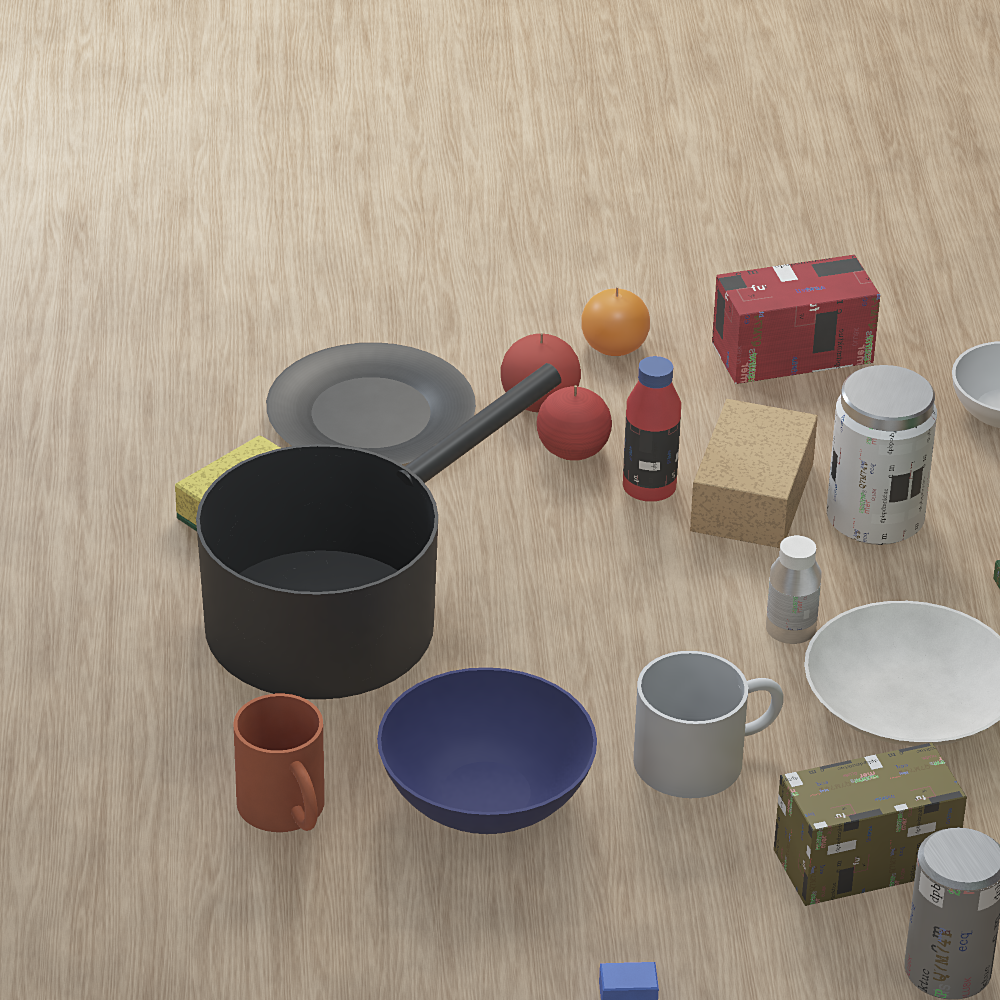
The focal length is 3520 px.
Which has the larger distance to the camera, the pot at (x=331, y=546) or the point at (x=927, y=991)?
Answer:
the pot at (x=331, y=546)
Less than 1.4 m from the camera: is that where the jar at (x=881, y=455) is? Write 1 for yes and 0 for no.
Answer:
0
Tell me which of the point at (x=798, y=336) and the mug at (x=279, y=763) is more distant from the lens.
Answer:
the point at (x=798, y=336)
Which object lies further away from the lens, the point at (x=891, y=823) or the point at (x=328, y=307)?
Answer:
the point at (x=328, y=307)
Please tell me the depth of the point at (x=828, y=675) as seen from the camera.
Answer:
approx. 2.91 m
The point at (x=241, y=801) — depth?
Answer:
approx. 2.78 m
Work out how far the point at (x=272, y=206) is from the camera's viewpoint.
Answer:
approx. 3.48 m
